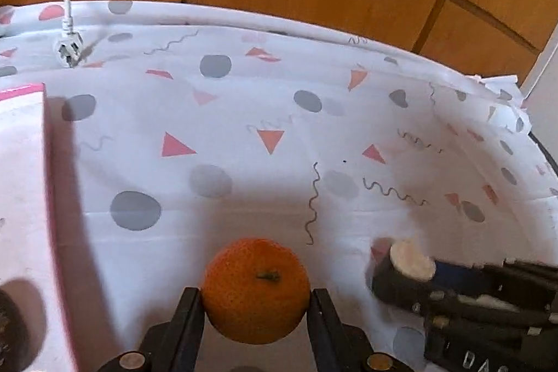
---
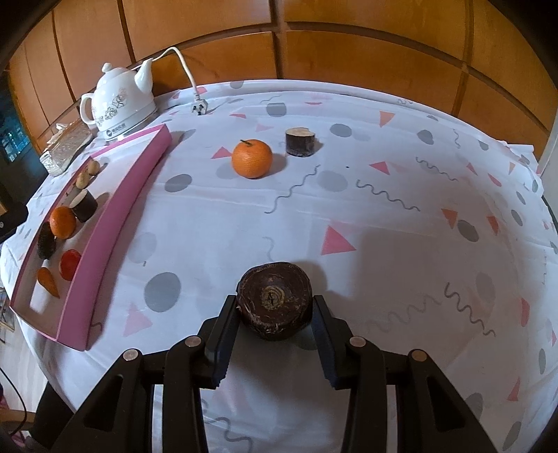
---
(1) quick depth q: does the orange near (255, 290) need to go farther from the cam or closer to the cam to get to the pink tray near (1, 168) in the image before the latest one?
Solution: Farther
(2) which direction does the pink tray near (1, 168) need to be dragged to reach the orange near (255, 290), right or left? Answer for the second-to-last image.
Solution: Right
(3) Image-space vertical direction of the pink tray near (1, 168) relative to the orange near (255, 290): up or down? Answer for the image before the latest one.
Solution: Up
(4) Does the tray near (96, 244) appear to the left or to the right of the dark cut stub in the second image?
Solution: Left
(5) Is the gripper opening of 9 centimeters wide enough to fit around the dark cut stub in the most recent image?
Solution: Yes
